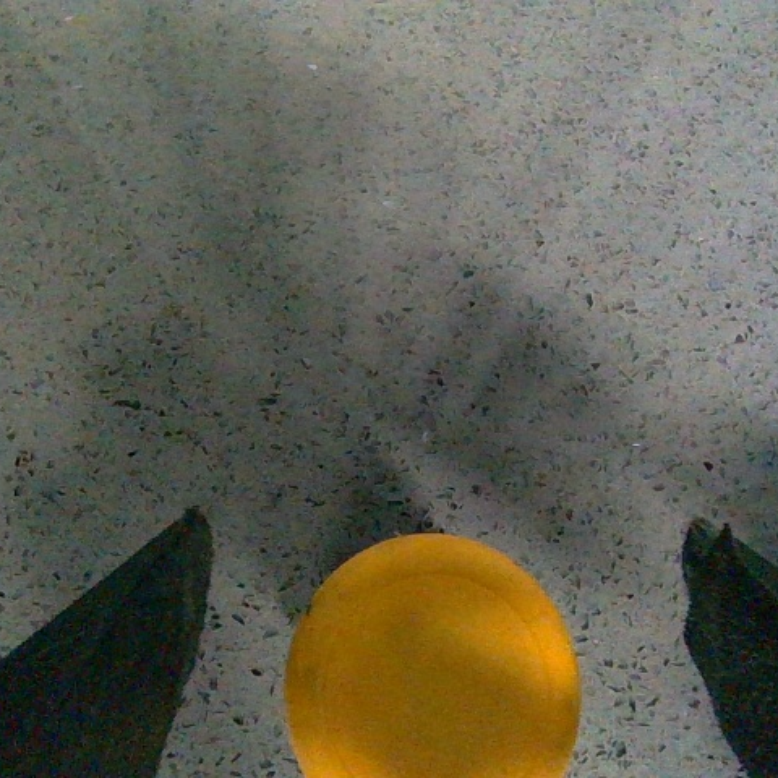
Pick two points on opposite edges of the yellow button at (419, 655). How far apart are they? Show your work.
Actual size ≈ 3.7 cm
Endpoints: (290, 655), (574, 655)
Apparent size = 574 - 290 = 284 px
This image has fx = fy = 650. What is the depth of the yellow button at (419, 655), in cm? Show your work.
Depth = focal length × actual size / apparent size = 650 × 3.7 / 284 = 8.5 cm
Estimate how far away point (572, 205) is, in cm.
19.8
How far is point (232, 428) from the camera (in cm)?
16.9
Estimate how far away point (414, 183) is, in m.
0.198
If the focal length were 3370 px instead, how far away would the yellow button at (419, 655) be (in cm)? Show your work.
Depth = focal length × actual size / apparent size = 3370 × 3.7 / 284 = 43.9 cm
